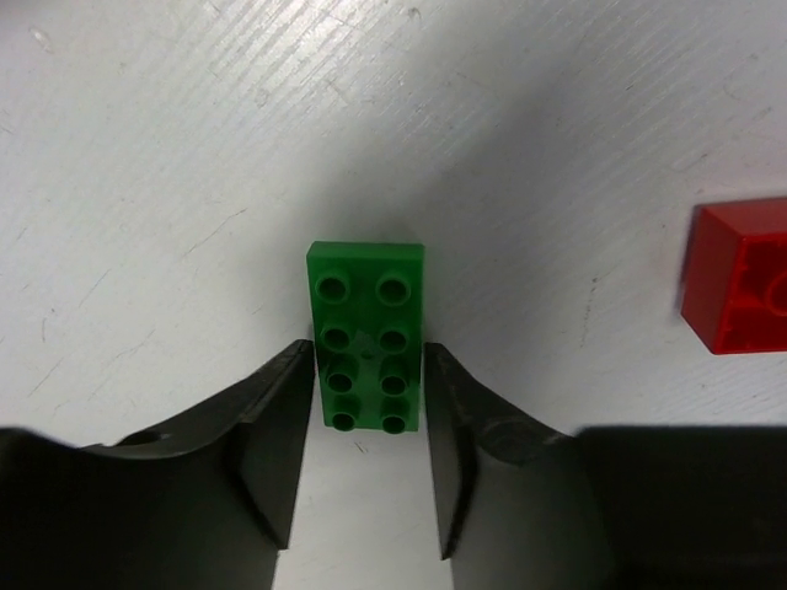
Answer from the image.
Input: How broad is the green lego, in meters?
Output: 0.030 meters
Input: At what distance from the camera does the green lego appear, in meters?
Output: 0.138 meters
